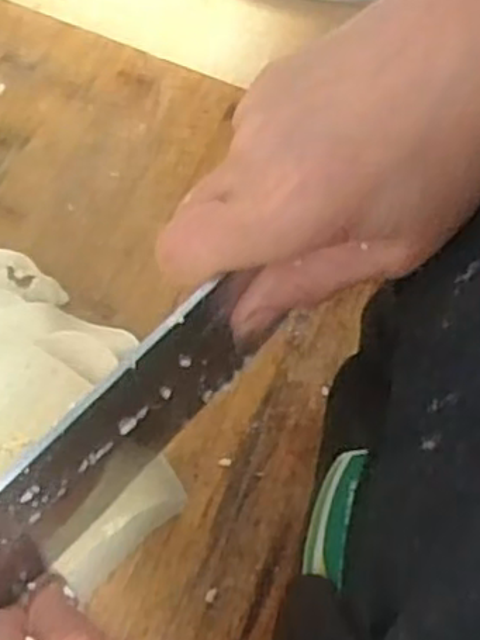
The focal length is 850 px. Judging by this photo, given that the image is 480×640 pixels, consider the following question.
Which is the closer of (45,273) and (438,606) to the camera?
(438,606)

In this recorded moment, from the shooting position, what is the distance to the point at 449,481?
21.4cm

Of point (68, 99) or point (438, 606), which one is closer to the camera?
point (438, 606)

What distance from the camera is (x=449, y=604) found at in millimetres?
201

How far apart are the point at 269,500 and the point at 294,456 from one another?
0.072 feet

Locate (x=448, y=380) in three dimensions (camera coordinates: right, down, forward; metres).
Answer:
(0.052, 0.014, 0.227)

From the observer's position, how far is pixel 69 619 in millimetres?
274

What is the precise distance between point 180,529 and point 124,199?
0.539 ft

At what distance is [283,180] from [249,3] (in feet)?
1.08

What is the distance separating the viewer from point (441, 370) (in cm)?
23.2

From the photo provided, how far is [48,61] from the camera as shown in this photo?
461 millimetres

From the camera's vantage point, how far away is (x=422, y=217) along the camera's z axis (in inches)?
9.32

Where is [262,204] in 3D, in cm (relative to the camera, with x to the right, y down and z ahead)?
(0.6, -3.2, 22.9)

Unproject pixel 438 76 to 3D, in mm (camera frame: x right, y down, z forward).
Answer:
(53, -66, 227)

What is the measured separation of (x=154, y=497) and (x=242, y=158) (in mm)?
144

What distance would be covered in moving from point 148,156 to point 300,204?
231 millimetres

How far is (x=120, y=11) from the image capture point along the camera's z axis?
1.696 ft

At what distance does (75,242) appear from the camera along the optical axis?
423mm

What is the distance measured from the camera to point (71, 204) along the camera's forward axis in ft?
1.41

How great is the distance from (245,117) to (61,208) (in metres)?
0.21
